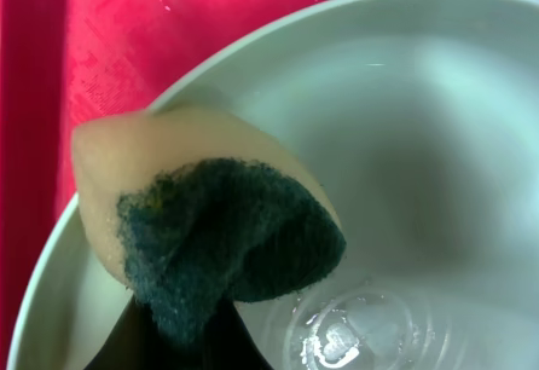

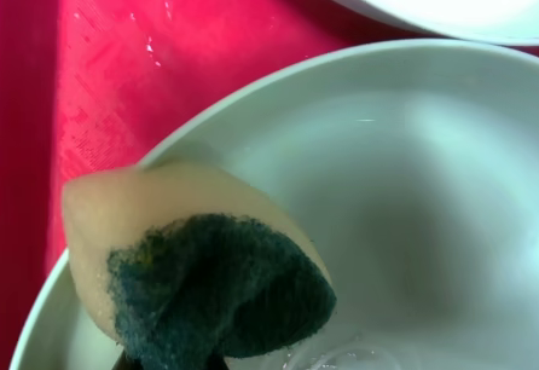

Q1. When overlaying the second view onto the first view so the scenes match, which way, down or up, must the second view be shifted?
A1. up

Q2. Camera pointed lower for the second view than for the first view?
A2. no

